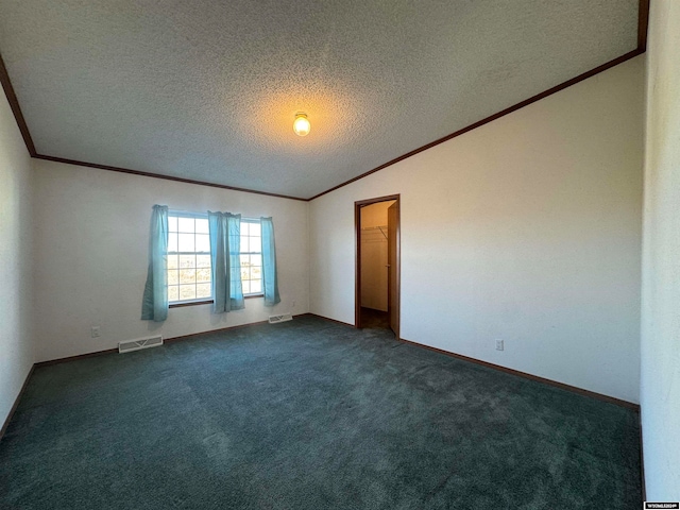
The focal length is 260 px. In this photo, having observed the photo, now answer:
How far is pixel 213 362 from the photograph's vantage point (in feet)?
10.0

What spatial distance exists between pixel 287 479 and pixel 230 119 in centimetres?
290

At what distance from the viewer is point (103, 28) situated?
1.58 meters

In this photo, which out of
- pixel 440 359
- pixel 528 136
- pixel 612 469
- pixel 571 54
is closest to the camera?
pixel 612 469

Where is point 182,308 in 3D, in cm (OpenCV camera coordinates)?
(-234, 80, 389)

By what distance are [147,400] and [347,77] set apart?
321 cm

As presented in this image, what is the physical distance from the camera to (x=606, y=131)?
7.32ft

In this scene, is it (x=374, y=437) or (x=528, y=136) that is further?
(x=528, y=136)

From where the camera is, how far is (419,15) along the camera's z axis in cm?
167

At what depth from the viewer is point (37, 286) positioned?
2.91 meters

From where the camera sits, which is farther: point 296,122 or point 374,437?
point 296,122

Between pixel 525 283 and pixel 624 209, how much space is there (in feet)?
3.11

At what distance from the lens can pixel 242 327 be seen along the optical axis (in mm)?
4430

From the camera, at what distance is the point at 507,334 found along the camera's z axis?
278 cm

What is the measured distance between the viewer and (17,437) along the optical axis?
179 cm

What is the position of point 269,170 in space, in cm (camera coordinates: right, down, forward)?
(-102, -122, 380)

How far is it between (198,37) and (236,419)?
268 centimetres

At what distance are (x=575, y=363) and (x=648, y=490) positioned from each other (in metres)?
1.39

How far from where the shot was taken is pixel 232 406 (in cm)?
219

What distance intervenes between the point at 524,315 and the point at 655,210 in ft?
5.59

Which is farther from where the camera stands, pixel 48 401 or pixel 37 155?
pixel 37 155

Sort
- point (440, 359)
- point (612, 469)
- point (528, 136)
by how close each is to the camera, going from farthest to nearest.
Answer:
point (440, 359) > point (528, 136) > point (612, 469)

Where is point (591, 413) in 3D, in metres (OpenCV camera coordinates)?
(1.95, 1.23, 2.04)
